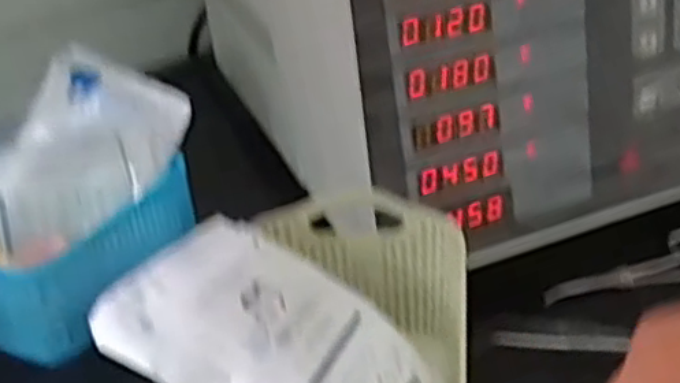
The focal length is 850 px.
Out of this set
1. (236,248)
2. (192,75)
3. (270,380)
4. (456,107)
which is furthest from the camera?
(192,75)

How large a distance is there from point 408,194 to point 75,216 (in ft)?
0.68

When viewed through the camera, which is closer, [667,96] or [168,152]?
[667,96]

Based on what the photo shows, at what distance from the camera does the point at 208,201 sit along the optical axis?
0.69m

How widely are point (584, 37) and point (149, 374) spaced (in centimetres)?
28.8

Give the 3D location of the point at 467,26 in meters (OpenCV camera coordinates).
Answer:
(0.067, -0.087, 0.443)

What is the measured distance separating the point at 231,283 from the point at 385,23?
147 mm

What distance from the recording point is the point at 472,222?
479 millimetres

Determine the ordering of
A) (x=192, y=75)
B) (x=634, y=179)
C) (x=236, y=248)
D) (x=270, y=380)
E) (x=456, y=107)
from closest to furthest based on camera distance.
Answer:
(x=270, y=380) < (x=236, y=248) < (x=456, y=107) < (x=634, y=179) < (x=192, y=75)

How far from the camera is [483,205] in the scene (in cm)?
47.9

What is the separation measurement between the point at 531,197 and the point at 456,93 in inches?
3.21

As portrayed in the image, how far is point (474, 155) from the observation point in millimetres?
468

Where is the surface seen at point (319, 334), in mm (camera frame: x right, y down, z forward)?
(-8, 64, 390)

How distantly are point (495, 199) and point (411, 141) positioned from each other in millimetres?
66

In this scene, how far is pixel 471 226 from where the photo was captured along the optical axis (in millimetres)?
479

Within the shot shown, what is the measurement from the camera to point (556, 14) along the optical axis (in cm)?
45.6

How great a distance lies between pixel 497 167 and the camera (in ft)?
1.56

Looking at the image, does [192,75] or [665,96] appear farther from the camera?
[192,75]

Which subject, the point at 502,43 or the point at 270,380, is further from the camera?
the point at 502,43

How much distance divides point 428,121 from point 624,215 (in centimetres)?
15.8

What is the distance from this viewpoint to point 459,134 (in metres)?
0.46

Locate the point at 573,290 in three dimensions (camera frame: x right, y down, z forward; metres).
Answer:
(0.140, 0.060, 0.494)

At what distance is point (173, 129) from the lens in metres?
0.55
